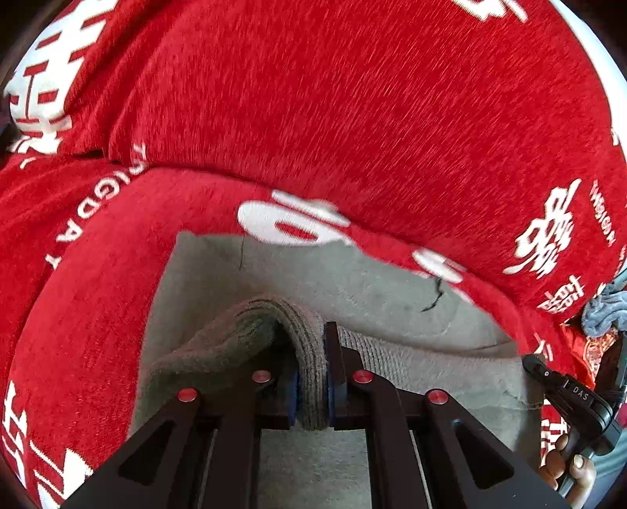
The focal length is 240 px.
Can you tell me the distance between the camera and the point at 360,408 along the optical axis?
0.227 feet

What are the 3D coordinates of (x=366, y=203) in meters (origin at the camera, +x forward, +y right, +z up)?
(0.250, 0.055, 0.069)

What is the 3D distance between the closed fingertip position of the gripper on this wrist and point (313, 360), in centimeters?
4.3

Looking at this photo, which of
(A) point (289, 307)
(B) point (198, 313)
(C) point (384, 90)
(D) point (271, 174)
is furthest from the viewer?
(D) point (271, 174)

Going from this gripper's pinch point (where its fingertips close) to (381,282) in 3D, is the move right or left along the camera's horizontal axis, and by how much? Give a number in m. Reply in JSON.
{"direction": "right", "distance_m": 0.066}

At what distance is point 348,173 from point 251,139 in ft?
0.33

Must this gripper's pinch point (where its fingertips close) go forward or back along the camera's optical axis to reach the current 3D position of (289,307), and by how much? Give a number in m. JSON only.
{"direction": "back", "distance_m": 0.020}

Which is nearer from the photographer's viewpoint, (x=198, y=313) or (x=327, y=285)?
(x=198, y=313)

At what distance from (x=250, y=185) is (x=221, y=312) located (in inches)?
6.92

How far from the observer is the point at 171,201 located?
0.695 feet

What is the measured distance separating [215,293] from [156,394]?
74mm

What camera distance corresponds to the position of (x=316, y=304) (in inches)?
7.46

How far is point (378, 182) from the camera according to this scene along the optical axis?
0.22 meters

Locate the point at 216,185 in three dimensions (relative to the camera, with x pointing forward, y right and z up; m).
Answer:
(0.244, -0.111, 0.092)

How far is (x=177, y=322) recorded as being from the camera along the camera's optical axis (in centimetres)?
12.3

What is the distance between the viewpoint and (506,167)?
0.620ft

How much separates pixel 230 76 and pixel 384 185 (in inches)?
7.14

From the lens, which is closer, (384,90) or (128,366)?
(128,366)

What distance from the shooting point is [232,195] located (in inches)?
9.58

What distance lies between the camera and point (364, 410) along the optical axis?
6.8 cm

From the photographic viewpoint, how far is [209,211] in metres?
0.22

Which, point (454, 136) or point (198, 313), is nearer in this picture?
point (198, 313)

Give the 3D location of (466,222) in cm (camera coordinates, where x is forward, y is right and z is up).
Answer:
(24.3, 17.9, 5.4)

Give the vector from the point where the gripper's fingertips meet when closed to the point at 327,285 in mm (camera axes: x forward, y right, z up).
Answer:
(74, 10, 20)

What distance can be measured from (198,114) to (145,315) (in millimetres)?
186

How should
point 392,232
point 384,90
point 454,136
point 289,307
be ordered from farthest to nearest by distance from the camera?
1. point 392,232
2. point 454,136
3. point 384,90
4. point 289,307

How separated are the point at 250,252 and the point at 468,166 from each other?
8.93 inches
